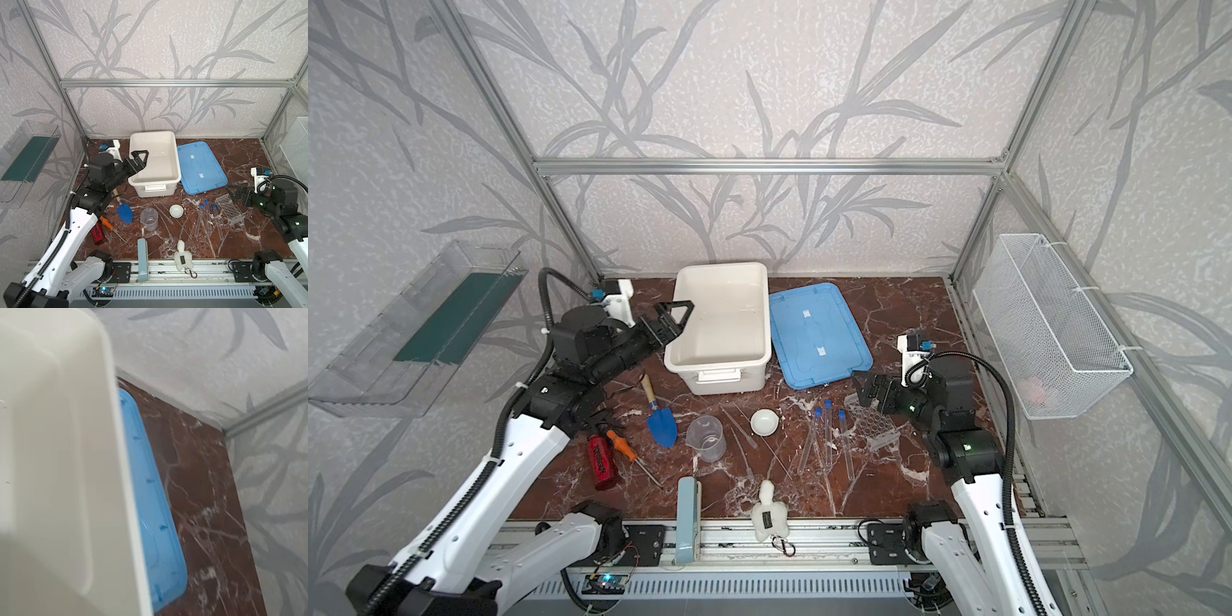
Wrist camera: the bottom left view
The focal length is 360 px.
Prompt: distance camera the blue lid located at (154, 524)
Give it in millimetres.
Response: The depth is 618 millimetres.

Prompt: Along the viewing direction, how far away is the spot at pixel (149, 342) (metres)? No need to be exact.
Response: About 0.68 metres.

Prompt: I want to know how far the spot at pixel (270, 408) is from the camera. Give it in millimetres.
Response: Around 934 millimetres.

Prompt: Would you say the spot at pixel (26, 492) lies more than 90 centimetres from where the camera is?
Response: No.

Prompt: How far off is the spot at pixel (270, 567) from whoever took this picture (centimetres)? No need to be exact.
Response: Its depth is about 89 centimetres.

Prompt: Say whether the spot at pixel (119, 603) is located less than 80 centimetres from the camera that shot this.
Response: Yes.

